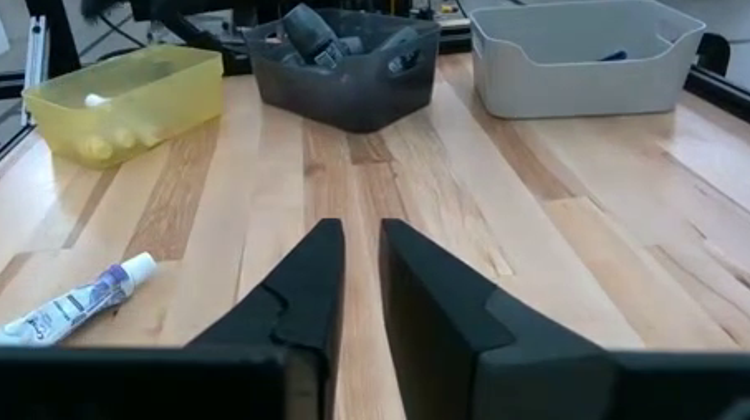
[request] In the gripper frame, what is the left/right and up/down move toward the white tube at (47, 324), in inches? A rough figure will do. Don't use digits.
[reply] six inches to the left, six inches down
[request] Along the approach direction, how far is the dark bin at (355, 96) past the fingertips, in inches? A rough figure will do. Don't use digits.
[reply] sixteen inches
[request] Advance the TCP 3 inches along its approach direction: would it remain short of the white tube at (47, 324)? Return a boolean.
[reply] true
